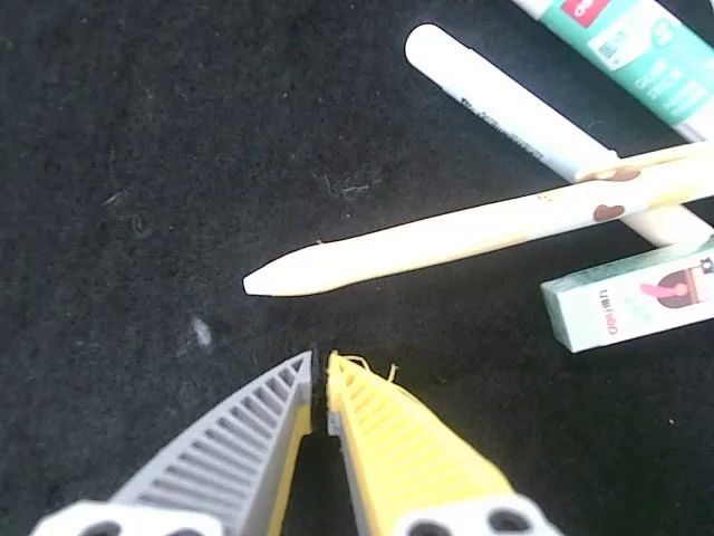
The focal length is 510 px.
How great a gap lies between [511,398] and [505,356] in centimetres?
1.3

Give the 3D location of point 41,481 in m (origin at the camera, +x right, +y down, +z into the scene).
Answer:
(-0.096, 0.069, 0.160)

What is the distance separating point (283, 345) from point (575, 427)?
0.095 meters

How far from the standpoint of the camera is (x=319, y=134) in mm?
160

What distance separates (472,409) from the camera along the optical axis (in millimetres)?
158

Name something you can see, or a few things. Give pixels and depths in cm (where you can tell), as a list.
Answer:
- cream pencil [470,241]
- green-labelled tube [636,49]
- white pen [534,123]: 14.9 cm
- small green-and-white eraser box [632,302]

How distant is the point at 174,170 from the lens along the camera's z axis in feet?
0.549

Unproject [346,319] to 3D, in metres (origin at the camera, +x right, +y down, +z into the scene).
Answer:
(0.001, 0.018, 0.160)

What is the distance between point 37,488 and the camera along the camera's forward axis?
0.160 meters

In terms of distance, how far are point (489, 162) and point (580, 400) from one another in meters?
0.080

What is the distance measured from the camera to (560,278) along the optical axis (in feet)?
0.526

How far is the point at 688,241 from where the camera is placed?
0.153 meters

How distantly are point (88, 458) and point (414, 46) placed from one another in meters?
0.164

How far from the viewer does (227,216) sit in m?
0.164

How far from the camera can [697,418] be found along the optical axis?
0.522 ft
